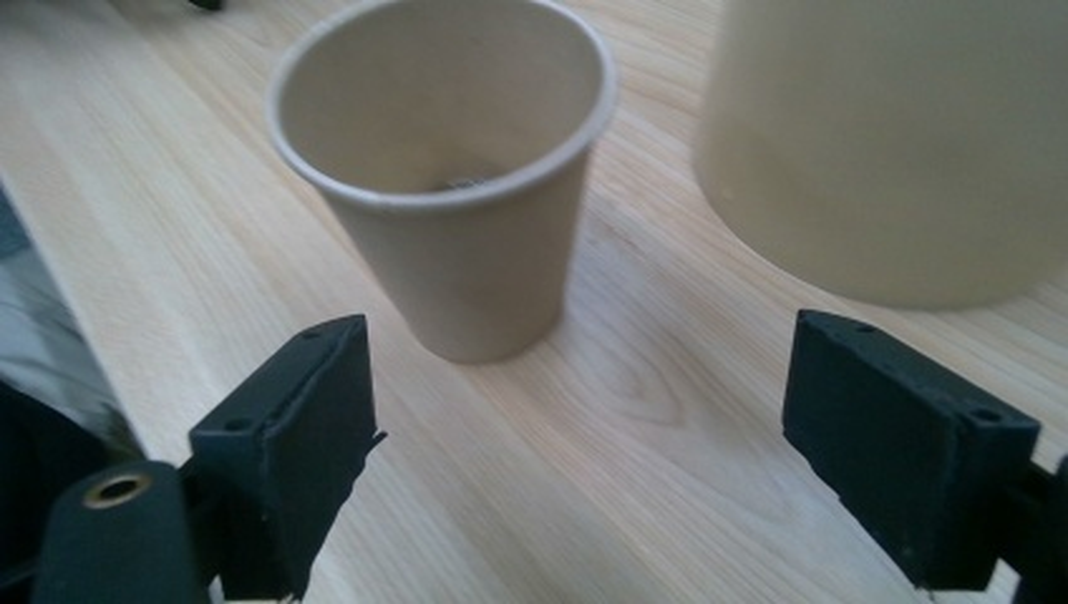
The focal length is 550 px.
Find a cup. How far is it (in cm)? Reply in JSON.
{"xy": [442, 96], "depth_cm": 15.6}
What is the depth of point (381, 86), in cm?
14.5
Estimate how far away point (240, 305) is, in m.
0.183
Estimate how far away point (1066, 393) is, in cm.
15.8
